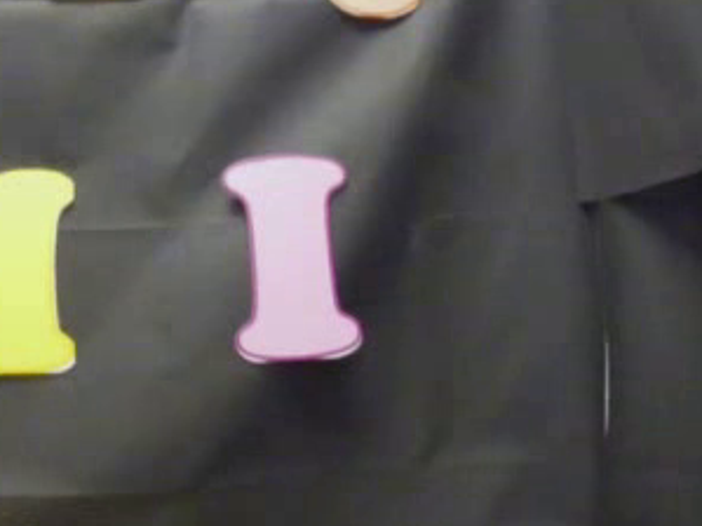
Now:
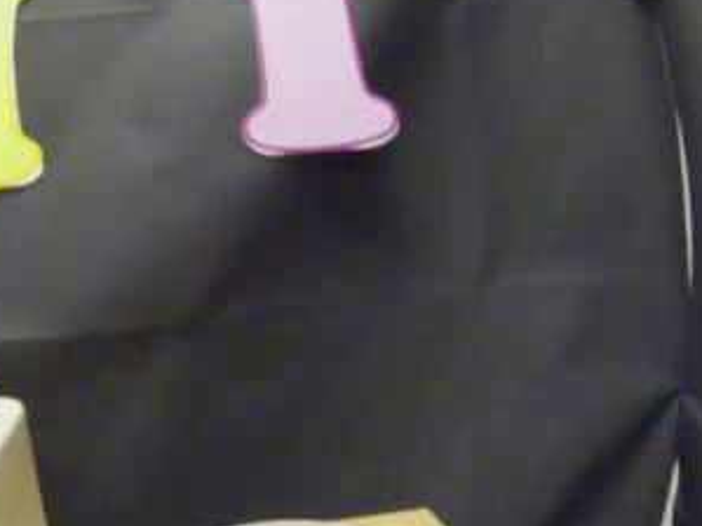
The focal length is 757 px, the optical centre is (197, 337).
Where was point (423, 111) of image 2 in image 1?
[385, 321]
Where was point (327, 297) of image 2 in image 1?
[295, 469]
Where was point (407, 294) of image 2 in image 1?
[360, 468]
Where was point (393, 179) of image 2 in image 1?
[357, 378]
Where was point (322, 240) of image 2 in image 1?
[294, 425]
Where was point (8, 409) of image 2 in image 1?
out of view
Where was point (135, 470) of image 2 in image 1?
out of view
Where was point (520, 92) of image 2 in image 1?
[468, 300]
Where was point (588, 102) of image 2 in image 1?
[527, 306]
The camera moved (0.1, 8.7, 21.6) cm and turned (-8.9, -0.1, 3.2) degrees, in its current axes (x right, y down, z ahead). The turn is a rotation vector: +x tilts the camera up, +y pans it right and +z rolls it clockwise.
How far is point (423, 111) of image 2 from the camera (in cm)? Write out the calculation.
Same point in image 1: (385, 321)
Lens distortion: too large to triangulate
Estimated depth ≈ 78.9 cm
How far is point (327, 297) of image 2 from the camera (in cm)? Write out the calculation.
Same point in image 1: (295, 469)
Lens distortion: too large to triangulate
Estimated depth ≈ 80.0 cm
